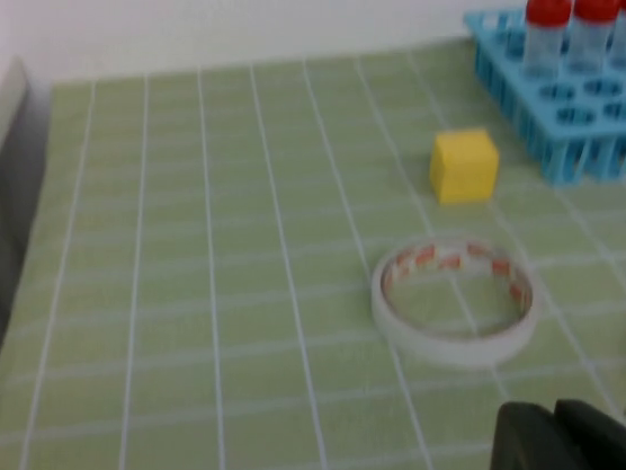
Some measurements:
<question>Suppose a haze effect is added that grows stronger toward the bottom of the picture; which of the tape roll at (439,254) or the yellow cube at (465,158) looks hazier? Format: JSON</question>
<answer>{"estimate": "the tape roll"}</answer>
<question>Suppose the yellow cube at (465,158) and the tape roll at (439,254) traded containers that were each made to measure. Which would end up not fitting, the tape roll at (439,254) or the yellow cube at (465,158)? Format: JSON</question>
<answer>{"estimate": "the tape roll"}</answer>
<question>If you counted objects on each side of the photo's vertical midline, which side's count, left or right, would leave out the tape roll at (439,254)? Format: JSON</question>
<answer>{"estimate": "left"}</answer>
